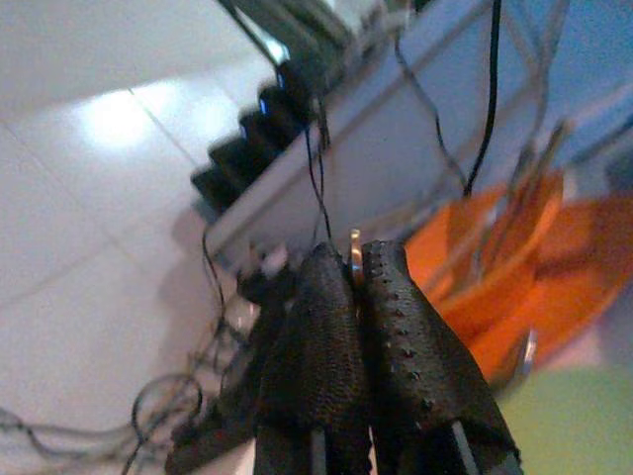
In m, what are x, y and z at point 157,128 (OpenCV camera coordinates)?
(-0.371, -0.257, 0.912)

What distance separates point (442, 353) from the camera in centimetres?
6.2

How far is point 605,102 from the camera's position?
0.41 m

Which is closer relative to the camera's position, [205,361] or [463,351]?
[463,351]

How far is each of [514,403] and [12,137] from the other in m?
0.87

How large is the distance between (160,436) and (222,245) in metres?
0.36

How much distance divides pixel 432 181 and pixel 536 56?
0.589 ft

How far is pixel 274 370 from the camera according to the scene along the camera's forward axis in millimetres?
63

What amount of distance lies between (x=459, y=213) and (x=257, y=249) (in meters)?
0.44

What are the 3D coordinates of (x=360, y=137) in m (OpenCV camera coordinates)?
(0.057, -0.140, 0.541)

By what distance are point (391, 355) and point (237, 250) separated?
30.28 inches

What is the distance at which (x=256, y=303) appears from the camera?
0.64m

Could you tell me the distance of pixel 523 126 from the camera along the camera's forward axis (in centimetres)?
45.6

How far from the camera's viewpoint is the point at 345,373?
0.06m

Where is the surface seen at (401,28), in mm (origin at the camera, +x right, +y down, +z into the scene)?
(95, -244, 454)

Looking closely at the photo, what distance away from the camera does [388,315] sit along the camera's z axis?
6.9 cm

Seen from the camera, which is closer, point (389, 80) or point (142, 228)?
point (389, 80)

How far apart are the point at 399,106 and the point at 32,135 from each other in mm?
678

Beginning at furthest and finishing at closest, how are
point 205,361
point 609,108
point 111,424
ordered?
point 205,361 → point 111,424 → point 609,108

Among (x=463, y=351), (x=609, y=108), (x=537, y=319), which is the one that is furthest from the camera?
(x=609, y=108)

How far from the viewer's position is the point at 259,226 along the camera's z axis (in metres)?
0.74

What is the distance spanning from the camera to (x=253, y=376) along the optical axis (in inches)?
18.23
